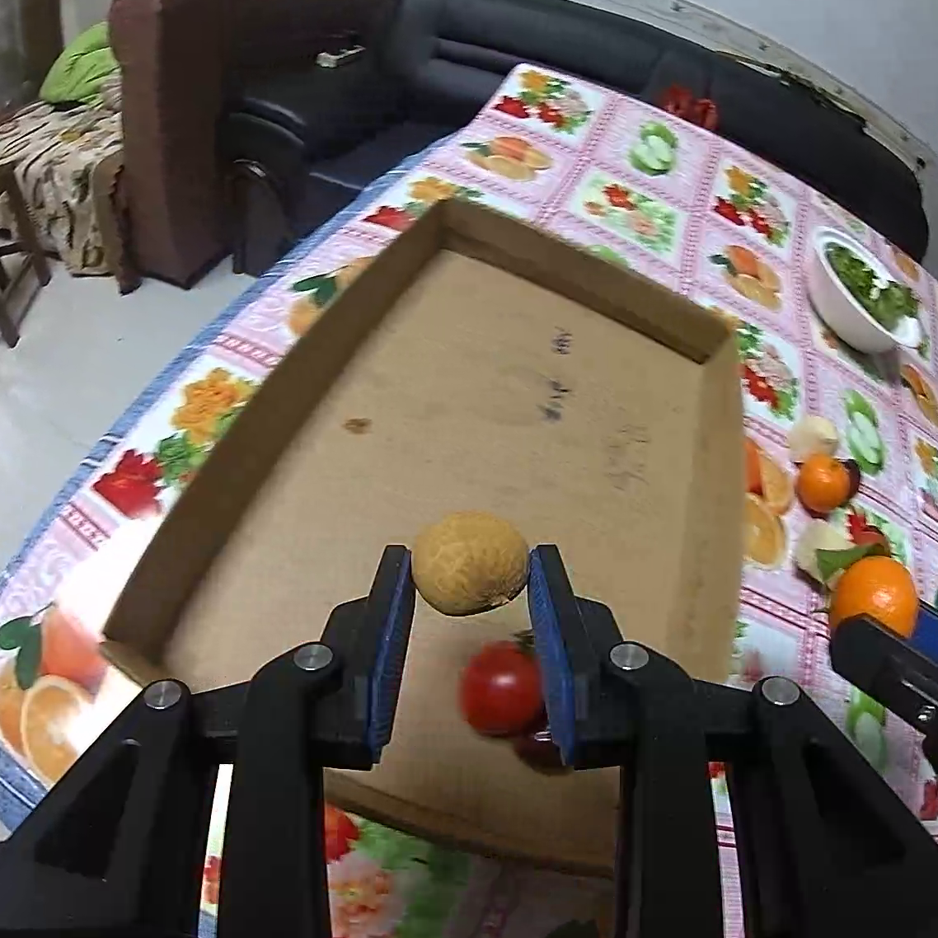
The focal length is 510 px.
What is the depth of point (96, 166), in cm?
99.9
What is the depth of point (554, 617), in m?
0.09
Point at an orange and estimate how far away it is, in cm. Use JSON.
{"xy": [822, 481], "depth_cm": 25.0}
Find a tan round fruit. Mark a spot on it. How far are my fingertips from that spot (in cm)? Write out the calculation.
Where the fingertips would meet: pixel (468, 562), depth ≈ 13.1 cm
Tan round fruit: pixel (469, 564), depth ≈ 11.0 cm
Forward = object depth - fingertip depth = 11.0 - 13.1 = -2.1 cm
Right of the fingertips ≈ 0.0 cm
Down from the fingertips ≈ -0.5 cm
Straight-line distance = √(forward² + right² + down²) = √((-2.1)² + 0.0² + (-0.5)²) = 2.2 cm
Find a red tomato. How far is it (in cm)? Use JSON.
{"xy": [501, 701], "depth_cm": 14.8}
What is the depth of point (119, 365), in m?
1.13
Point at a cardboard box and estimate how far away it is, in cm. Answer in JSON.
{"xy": [501, 370], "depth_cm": 27.0}
